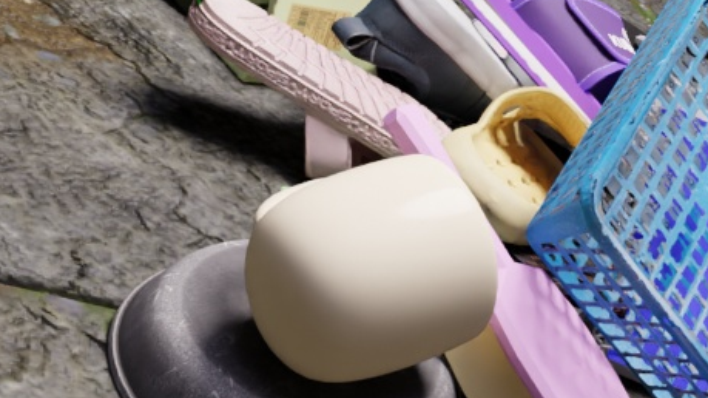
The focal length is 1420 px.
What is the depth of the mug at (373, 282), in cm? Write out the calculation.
Edge pixels: (244, 268), (497, 268)
Real span across the view ≈ 12.2 cm
Apparent span = 497 - 244 = 253 px
Depth = focal length * real span / apparent span = 1420 * 12.2 / 253 = 68.5 cm
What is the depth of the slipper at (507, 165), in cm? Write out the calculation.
Edge pixels: (475, 198), (585, 116)
Real span across the view ≈ 9.4 cm
Apparent span = sqrt((585 - 475)^2 + (198 - 116)^2) = 137 px
Depth = focal length * real span / apparent span = 1420 * 9.4 / 137 = 97.4 cm
